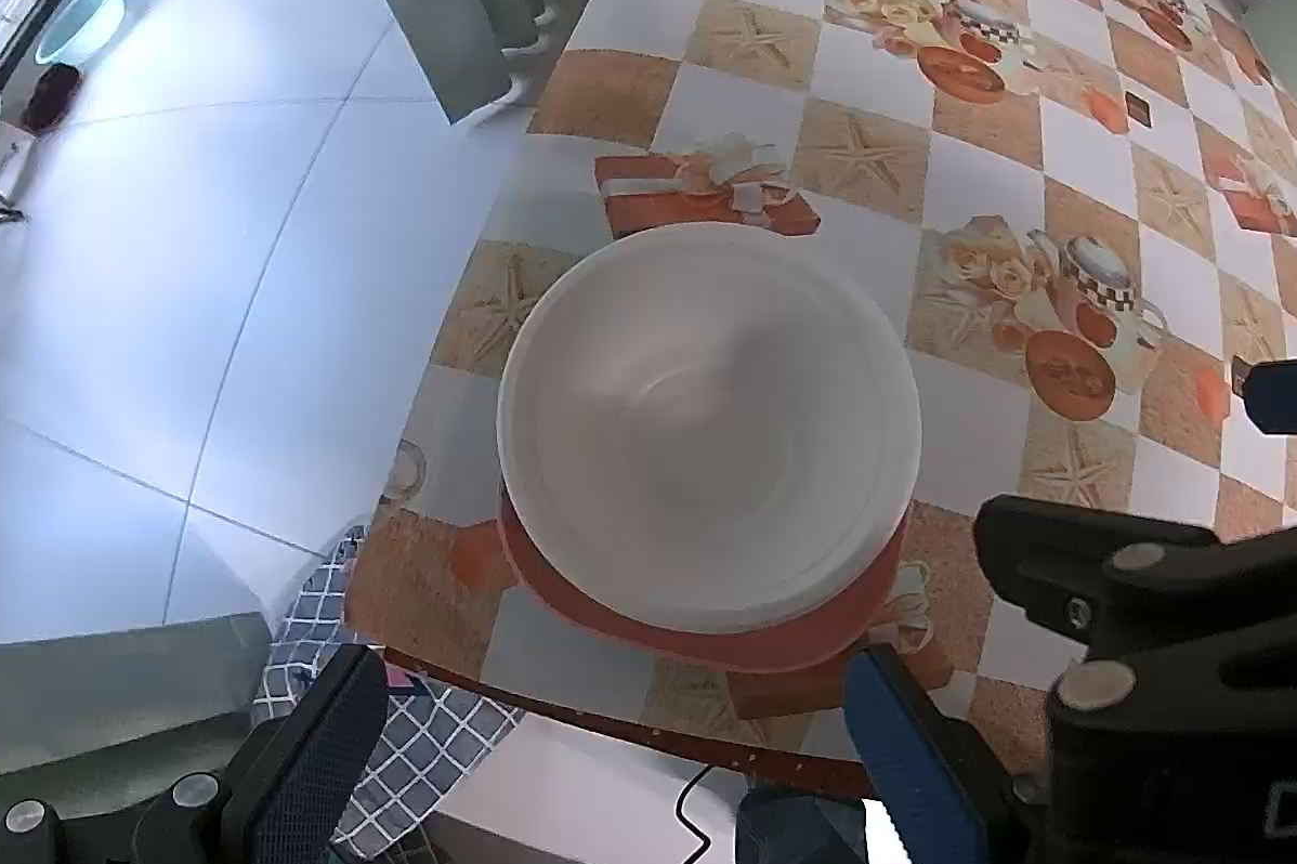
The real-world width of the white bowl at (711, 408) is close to 0.137 meters.
